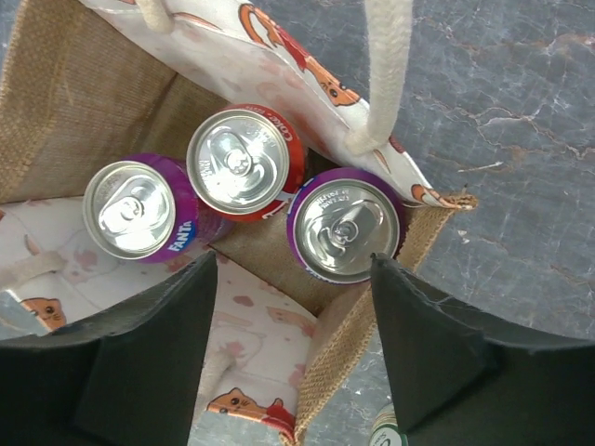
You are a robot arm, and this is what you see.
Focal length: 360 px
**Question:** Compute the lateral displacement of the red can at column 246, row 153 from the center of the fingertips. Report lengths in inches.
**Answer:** Left by 0.9 inches.

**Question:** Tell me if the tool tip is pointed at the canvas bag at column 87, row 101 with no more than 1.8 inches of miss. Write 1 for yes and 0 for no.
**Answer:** 0

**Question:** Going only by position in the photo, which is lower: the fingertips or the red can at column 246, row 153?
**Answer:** The fingertips.

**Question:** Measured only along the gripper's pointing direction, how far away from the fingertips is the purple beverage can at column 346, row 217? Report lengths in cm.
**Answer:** Approximately 3.7 centimetres.

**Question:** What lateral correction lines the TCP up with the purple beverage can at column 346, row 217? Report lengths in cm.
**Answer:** Right by 2.7 centimetres.

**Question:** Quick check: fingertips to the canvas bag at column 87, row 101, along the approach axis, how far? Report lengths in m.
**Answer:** Approximately 0.093 metres.

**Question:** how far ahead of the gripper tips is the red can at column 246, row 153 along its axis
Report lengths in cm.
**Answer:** Approximately 6.3 centimetres.

